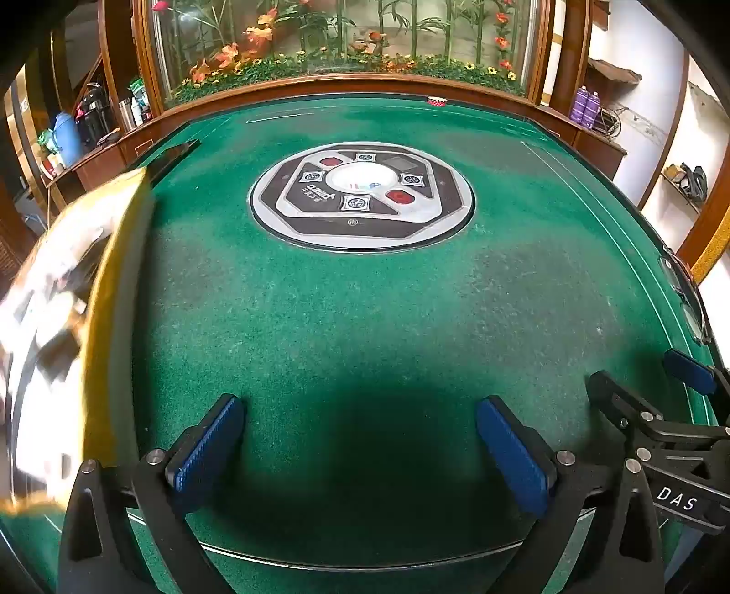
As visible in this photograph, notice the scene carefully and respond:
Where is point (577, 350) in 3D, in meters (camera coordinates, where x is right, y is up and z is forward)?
(0.128, -0.021, 0.127)

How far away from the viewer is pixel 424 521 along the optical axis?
0.086m

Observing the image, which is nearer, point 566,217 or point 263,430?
point 263,430

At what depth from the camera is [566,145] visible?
0.357 m

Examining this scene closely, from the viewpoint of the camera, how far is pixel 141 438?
9.9cm

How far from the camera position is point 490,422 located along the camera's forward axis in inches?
3.67

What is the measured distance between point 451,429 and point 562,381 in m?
0.070

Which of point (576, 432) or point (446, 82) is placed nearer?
point (576, 432)

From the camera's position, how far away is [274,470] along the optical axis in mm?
98

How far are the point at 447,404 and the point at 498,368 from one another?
3.3 centimetres

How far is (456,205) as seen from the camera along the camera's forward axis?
201 millimetres

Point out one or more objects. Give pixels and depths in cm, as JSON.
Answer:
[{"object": "green mahjong table", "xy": [365, 320], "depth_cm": 14.0}, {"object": "round control panel", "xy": [363, 197], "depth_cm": 20.4}, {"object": "dark phone-like slab", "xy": [176, 157], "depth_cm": 28.2}]

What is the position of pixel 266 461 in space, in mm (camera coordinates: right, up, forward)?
(-39, -60, 100)

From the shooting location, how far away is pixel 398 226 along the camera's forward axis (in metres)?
0.182

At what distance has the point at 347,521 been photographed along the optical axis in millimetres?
87

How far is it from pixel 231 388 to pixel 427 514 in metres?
0.102

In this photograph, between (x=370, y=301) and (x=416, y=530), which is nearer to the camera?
(x=416, y=530)

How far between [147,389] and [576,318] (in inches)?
10.10
